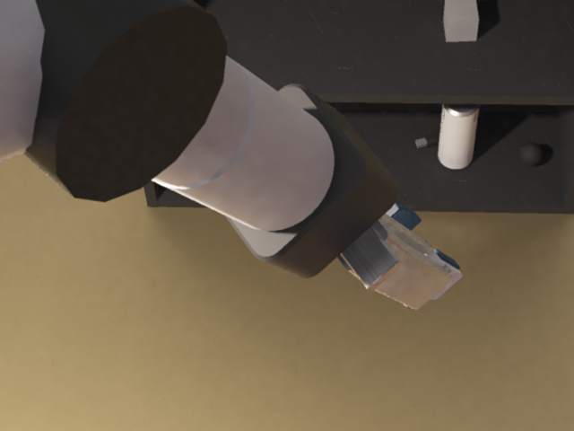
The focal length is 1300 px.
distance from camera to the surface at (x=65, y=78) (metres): 0.333
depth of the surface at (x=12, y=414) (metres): 1.800
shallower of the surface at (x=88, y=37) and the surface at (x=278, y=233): surface at (x=88, y=37)
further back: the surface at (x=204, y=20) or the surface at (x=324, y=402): surface at (x=324, y=402)
